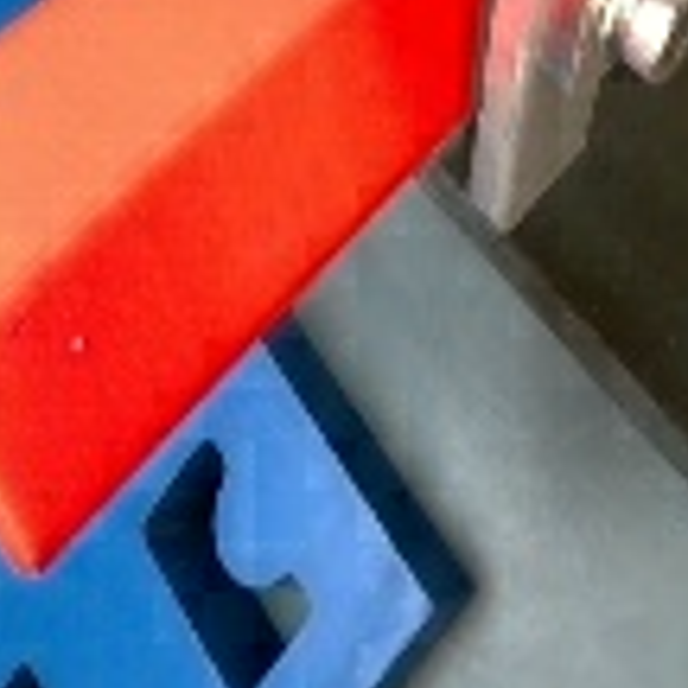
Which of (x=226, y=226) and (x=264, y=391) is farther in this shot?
(x=264, y=391)

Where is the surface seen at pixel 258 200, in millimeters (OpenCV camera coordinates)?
(-10, -12, 114)

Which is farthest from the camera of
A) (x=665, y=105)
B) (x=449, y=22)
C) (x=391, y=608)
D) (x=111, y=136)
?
(x=665, y=105)

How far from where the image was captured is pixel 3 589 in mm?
318

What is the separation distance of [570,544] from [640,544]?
21mm

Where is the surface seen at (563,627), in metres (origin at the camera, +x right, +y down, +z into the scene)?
(0.066, 0.063, 0.305)

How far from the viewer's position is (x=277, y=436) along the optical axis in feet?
0.948

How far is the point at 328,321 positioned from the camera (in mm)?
340

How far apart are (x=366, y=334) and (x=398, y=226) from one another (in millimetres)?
29

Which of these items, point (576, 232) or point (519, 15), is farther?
point (576, 232)

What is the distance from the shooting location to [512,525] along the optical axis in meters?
0.313

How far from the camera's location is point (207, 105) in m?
0.106

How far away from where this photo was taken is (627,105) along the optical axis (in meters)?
0.303

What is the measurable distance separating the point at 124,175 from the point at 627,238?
0.742 feet

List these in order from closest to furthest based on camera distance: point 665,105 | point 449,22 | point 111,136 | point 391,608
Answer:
point 111,136 → point 449,22 → point 391,608 → point 665,105

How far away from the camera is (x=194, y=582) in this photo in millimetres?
309

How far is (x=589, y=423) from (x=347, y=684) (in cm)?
9.5

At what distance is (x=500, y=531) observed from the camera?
314 millimetres

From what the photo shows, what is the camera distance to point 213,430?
296 mm

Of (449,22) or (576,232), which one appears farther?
(576,232)

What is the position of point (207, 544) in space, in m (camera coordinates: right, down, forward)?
(-0.044, 0.048, 0.329)
